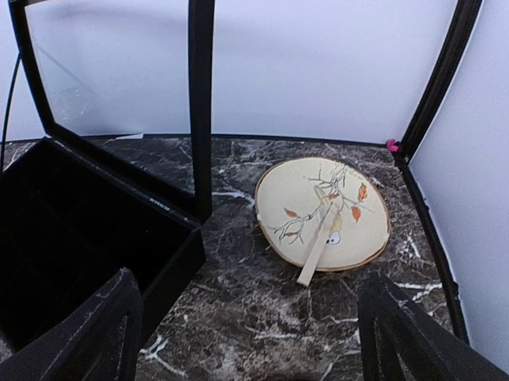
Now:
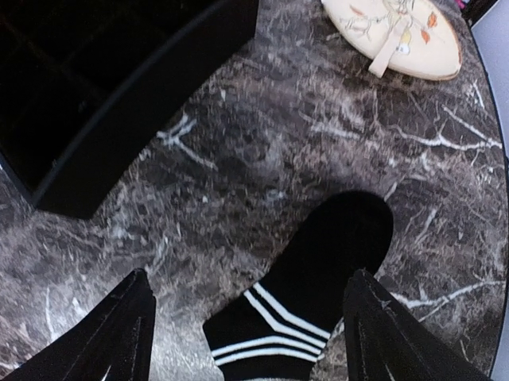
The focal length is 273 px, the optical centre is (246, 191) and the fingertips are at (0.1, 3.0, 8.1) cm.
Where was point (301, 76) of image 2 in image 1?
[245, 293]
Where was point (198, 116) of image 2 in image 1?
[169, 337]
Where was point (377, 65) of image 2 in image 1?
[304, 276]
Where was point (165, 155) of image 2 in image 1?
[148, 366]
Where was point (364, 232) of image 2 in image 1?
out of view
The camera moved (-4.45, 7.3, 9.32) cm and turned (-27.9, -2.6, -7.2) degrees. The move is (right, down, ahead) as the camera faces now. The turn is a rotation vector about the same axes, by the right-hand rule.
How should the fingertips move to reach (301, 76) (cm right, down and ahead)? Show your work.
Match in image 1: (245, 293)
Lens distortion: too large to triangulate
Depth by eye ≈ 24.3 cm
Right of the camera ≈ 5.3 cm
Down from the camera ≈ -11.1 cm
From the fingertips = (right, down, depth) - fingertips = (5.3, -11.1, 24.3) - (0.1, 3.0, 8.1) = (5.2, -14.1, 16.2) cm
If I closed now, would that point be between the fingertips? no
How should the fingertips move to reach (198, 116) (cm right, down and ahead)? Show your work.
Match in image 1: (169, 337)
Lens distortion: too large to triangulate
Depth by eye ≈ 22.9 cm
Right of the camera ≈ -4.2 cm
Down from the camera ≈ -6.5 cm
From the fingertips = (right, down, depth) - fingertips = (-4.2, -6.5, 22.9) - (0.1, 3.0, 8.1) = (-4.3, -9.5, 14.8) cm
If I closed now, would that point be between the fingertips? no
